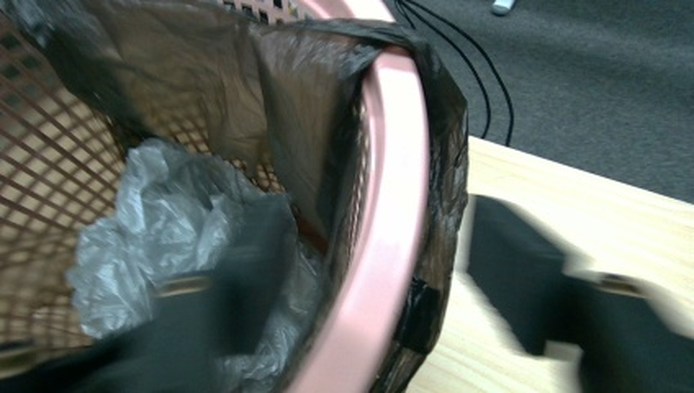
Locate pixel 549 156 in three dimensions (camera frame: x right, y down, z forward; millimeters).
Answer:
(632, -127, 1096)

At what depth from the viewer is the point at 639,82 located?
3.909 feet

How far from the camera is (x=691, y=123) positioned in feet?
3.60

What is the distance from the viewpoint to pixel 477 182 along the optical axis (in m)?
0.37

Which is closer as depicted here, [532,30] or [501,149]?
[501,149]

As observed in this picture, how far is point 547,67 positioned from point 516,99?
193 millimetres

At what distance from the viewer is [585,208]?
1.146ft

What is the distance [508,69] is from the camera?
127.7cm

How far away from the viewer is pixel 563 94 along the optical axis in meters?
1.20

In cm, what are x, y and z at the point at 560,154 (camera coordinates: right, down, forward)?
(66.6, -13.2, 109.4)

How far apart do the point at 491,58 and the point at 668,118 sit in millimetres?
583

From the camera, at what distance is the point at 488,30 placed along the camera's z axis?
1383mm

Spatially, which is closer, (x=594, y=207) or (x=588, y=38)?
(x=594, y=207)

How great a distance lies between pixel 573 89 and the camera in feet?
3.96

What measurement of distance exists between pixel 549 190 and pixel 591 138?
95.5 cm

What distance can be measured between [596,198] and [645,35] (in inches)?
54.83
